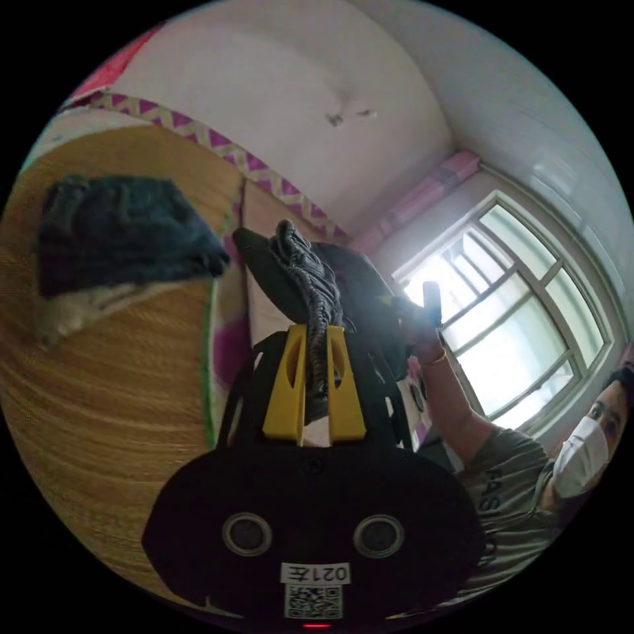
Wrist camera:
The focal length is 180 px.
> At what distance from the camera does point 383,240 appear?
It's 7.3 ft away.
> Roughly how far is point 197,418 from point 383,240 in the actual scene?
approx 8.4 ft
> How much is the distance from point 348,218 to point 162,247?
Straight line: 8.0 ft.
